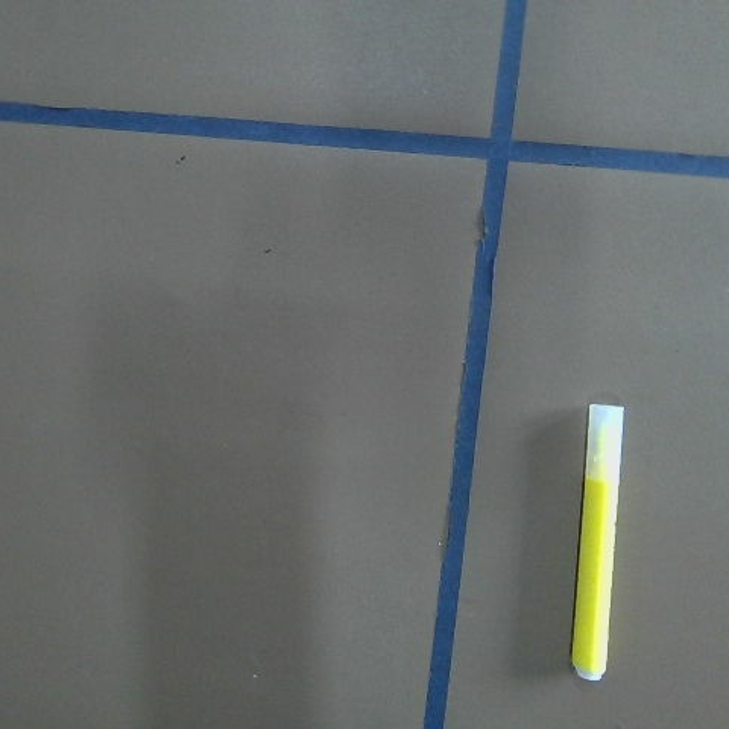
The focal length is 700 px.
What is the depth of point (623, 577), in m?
0.34
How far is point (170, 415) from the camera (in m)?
0.36
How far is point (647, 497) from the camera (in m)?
0.34
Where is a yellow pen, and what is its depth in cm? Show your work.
Pixel: (606, 418)
Edge pixels: (587, 679), (606, 406)
Size in the image = √((606 - 587)² + (679 - 406)²) = 274 px
True size ≈ 13.2 cm
Depth = focal length · true size / size in the image = 700 · 13.2 / 274 = 33.7 cm
